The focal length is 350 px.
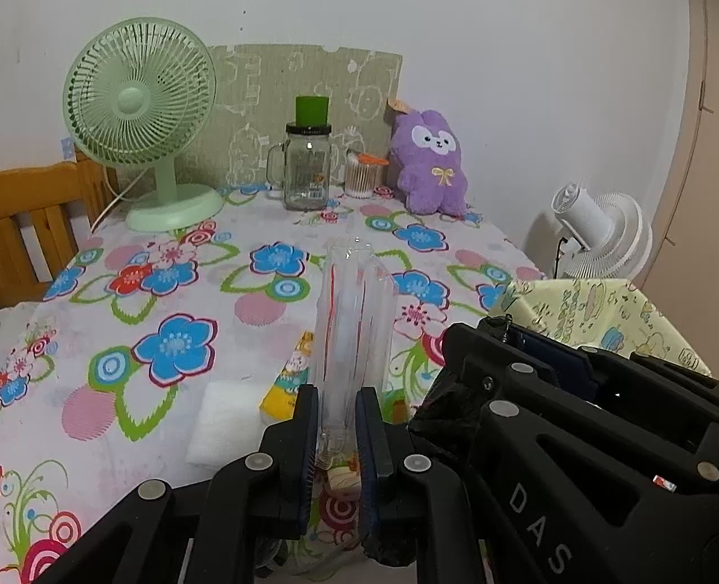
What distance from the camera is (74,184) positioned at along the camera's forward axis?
1.597 ft

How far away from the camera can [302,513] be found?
6.4 centimetres

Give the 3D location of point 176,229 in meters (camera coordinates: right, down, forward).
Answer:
(-0.276, -0.099, 0.471)

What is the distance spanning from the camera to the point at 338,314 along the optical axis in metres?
0.145

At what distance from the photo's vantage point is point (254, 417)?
0.217 meters

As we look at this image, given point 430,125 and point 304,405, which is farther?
point 430,125

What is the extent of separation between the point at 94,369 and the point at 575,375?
0.351 metres

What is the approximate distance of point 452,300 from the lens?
39.4 centimetres

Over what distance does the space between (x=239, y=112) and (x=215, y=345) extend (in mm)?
474

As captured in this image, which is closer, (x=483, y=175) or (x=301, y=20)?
(x=301, y=20)

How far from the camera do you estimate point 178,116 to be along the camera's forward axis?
1.174 ft

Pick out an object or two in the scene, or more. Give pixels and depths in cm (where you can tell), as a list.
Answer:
- small yellow packet [287, 379]: 21.7 cm
- white folded cloth [225, 425]: 20.9 cm
- flowered tablecloth [171, 272]: 38.0 cm
- clear plastic bag [355, 323]

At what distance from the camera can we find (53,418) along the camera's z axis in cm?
19.3

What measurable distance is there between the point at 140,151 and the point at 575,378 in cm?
49.3

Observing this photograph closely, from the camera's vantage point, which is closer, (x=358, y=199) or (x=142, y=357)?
(x=142, y=357)

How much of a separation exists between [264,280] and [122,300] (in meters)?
0.171

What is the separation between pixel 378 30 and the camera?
52.0cm

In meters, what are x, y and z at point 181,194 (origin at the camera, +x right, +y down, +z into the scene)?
(-0.306, -0.173, 0.532)
